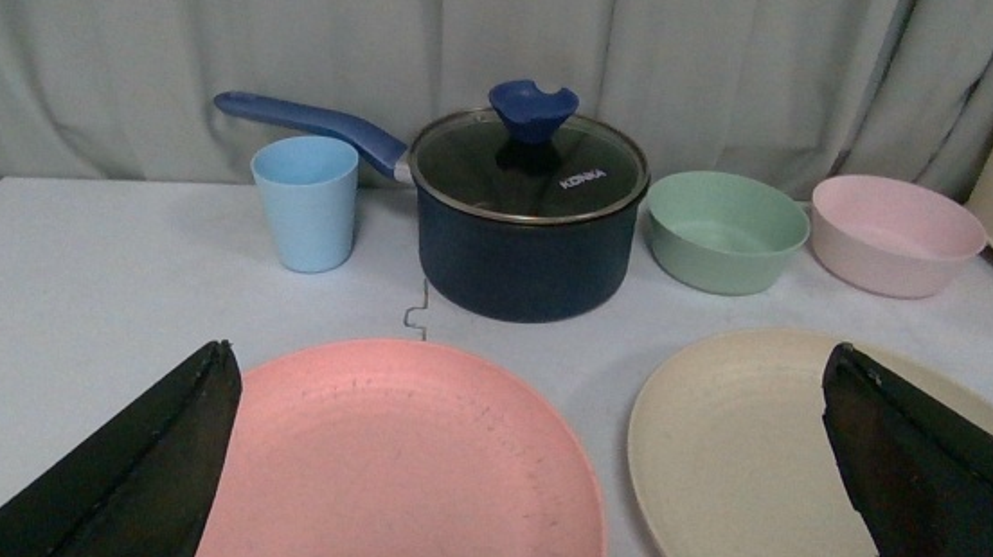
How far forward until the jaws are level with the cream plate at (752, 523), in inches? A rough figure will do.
Looks like 6 in.
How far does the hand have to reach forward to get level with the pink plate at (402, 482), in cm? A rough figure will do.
Looks like 18 cm.
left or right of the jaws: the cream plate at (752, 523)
right
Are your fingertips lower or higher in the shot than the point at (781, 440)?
The fingertips are higher in the shot.
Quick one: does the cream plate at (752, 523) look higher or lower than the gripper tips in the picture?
In the picture, the cream plate at (752, 523) appears lower than the gripper tips.
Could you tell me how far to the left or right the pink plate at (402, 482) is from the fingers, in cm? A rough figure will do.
3 cm left to line up with the pink plate at (402, 482).
